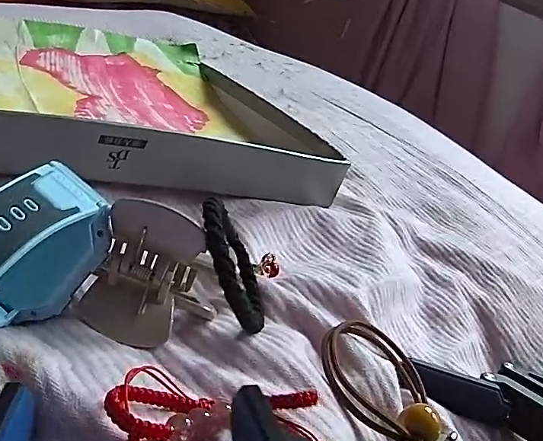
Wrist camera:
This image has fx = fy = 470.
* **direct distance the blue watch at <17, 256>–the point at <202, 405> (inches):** 2.5
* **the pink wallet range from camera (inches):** no pink wallet visible
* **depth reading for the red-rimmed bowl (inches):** not found
